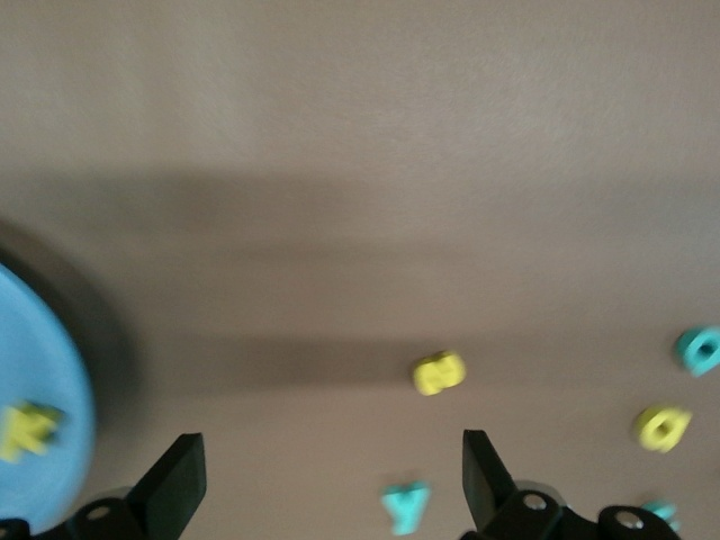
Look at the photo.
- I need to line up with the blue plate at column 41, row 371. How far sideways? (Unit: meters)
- Looks like 0.161m left.
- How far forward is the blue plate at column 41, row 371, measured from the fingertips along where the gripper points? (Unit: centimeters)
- 6.5cm more.
